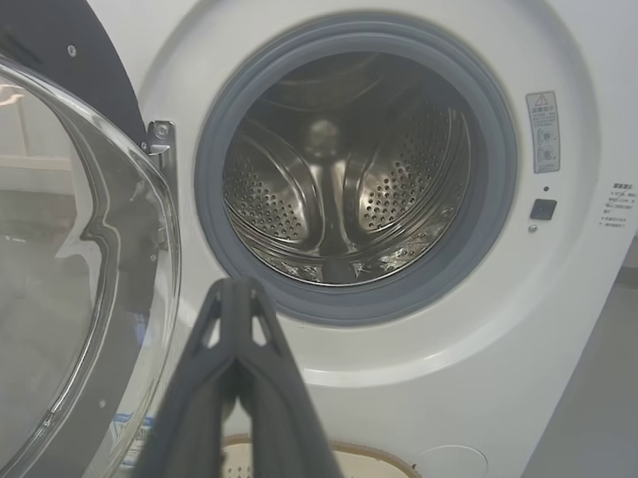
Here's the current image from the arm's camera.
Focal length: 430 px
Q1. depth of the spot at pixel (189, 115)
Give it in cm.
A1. 39 cm

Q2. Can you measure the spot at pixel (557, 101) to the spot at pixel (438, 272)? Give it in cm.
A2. 20 cm

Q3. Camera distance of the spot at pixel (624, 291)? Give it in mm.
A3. 1373 mm

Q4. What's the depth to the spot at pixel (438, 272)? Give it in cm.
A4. 50 cm

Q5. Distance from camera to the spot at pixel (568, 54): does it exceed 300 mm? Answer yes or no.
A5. yes

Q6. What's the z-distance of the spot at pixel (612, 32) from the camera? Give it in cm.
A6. 39 cm

